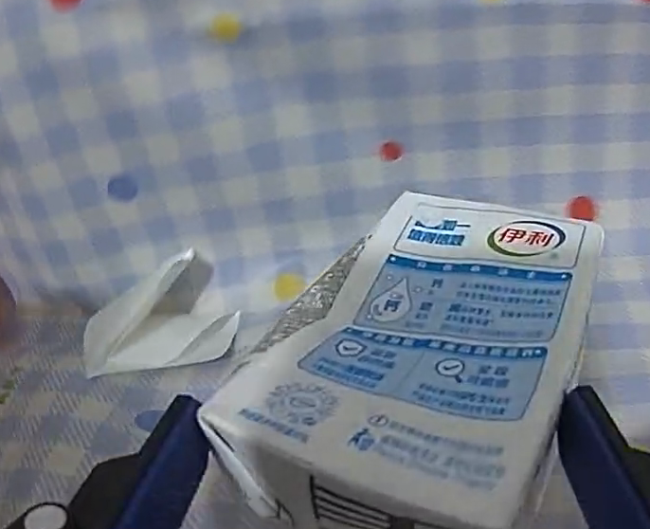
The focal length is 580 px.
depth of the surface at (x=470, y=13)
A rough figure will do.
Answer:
Around 22cm.
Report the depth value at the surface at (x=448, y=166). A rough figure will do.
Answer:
Around 27cm.
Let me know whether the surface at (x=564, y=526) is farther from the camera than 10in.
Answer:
Nope.
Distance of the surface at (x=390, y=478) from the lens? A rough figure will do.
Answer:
Around 9cm.
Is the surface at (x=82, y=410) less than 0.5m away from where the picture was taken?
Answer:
Yep.
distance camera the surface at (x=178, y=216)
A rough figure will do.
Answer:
Around 28cm.
